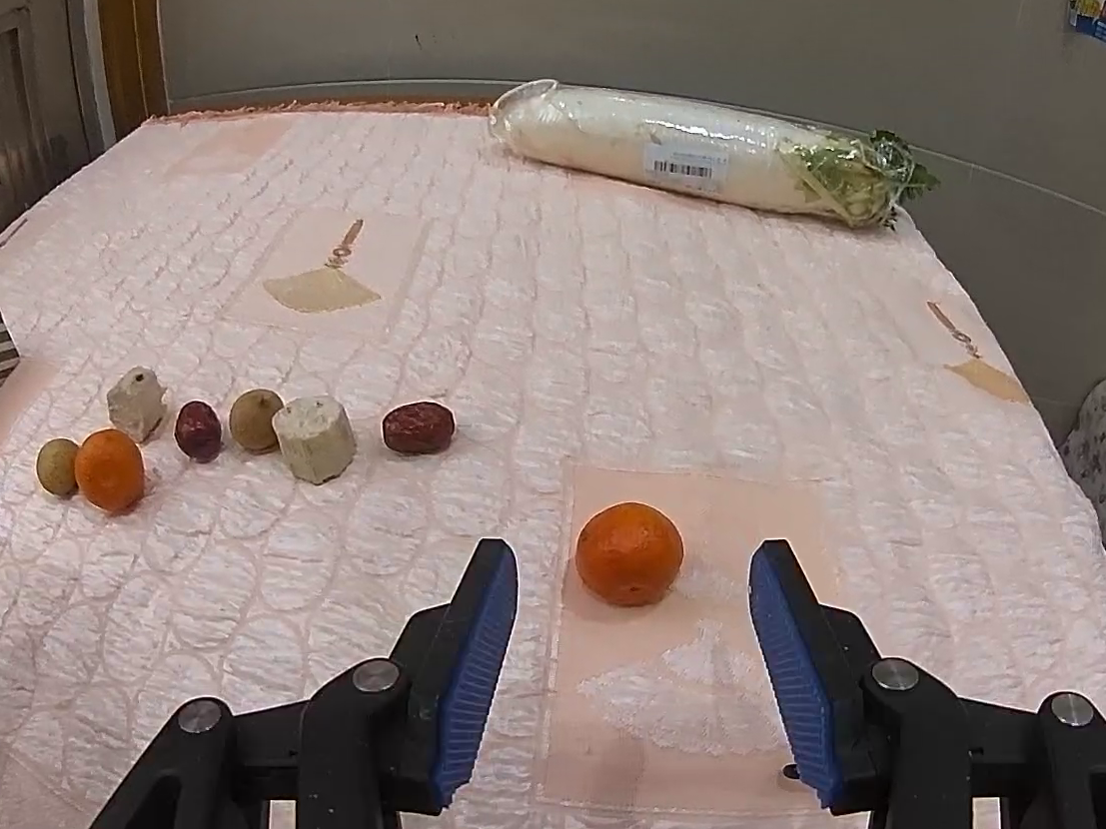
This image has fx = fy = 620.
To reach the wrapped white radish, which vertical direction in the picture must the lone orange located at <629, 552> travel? up
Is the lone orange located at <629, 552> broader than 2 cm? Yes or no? yes
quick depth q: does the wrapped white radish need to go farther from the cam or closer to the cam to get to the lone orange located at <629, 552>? closer
